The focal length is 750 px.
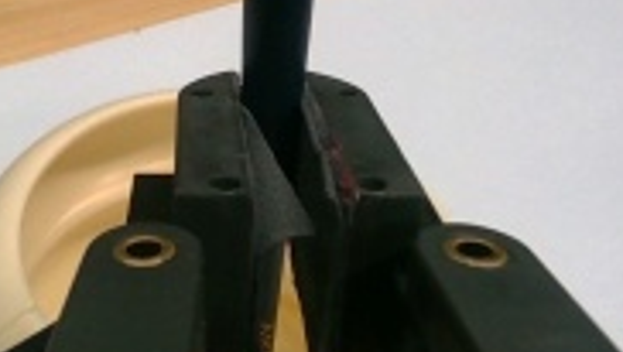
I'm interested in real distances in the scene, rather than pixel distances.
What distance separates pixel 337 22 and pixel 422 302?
340 millimetres

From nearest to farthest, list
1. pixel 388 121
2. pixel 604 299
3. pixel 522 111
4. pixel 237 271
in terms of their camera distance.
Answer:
pixel 237 271 < pixel 604 299 < pixel 388 121 < pixel 522 111

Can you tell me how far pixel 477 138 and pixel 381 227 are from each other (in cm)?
27.6

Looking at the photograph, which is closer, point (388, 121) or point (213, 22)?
point (388, 121)

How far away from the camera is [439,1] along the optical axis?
1.438 ft

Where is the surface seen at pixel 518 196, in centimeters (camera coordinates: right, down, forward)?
(8.3, 0.7, 32.5)

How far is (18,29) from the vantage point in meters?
0.372

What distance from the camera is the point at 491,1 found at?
0.449 m

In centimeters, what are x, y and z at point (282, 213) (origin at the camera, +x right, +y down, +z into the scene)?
(-0.4, 0.4, 8.8)

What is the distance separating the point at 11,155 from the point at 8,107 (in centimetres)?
3.1

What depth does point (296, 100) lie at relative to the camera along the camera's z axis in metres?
0.106

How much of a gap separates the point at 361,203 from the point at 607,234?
26.3cm

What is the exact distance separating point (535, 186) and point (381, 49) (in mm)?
106

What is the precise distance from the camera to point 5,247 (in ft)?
0.422

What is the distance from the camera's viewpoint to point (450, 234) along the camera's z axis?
0.258ft

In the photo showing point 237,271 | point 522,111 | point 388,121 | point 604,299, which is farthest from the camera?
point 522,111

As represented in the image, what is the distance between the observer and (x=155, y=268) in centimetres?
6.9

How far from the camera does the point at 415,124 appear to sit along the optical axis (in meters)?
0.346

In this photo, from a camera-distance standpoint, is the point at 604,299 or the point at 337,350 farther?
the point at 604,299

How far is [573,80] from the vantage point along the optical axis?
399 millimetres

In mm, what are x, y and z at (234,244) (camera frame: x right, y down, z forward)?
(-8, 7, 80)

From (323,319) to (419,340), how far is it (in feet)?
0.042

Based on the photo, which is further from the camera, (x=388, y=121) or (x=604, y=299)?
(x=388, y=121)
